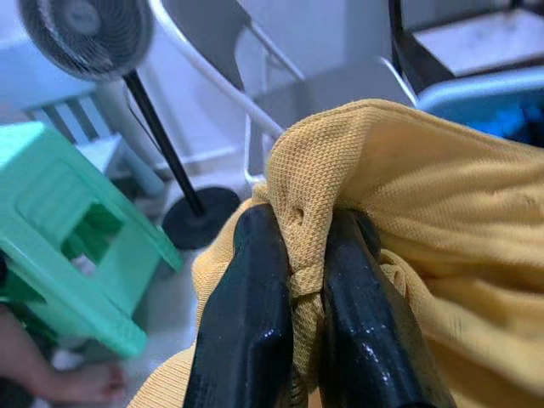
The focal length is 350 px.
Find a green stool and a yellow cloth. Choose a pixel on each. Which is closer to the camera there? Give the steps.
Green stool: pixel (65, 214), depth ≈ 79.1 cm
Yellow cloth: pixel (450, 193), depth ≈ 10.4 cm
Comparison: 10.4 < 79.1
Answer: yellow cloth
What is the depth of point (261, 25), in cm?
105.7
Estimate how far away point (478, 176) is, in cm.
10.7
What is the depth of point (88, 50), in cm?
78.8
